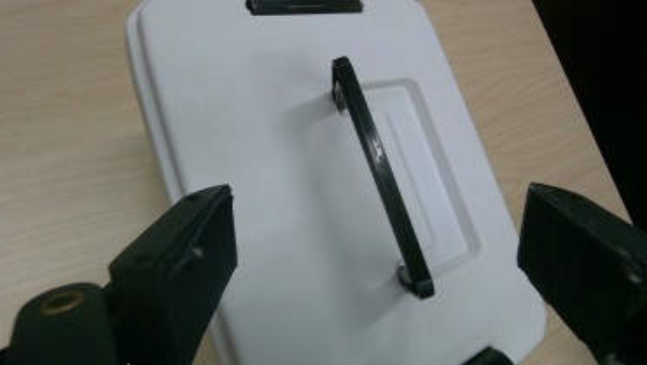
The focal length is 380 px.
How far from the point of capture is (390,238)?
0.186m

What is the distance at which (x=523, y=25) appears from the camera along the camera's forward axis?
53.5 centimetres

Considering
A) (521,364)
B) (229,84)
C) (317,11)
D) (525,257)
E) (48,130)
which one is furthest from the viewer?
(521,364)

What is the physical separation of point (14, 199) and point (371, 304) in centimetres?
23.8

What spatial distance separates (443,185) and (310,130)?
8.6 cm

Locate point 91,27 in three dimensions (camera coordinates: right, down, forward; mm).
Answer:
(-177, -120, 298)

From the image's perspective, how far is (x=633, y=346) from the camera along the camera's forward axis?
6.5 centimetres

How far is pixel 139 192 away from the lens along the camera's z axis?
281 mm

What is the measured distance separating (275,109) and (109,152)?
0.165 metres

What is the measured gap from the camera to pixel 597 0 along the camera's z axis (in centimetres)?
54.0

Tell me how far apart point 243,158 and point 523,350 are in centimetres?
18.0

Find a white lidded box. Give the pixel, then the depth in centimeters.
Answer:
(259, 138), 17.6 centimeters

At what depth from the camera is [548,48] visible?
54.5cm

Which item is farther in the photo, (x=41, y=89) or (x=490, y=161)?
(x=490, y=161)

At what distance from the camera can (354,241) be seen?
0.178 meters

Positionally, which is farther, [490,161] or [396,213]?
[490,161]

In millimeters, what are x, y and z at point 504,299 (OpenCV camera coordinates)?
(101, 65, 205)

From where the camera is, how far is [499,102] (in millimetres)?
469
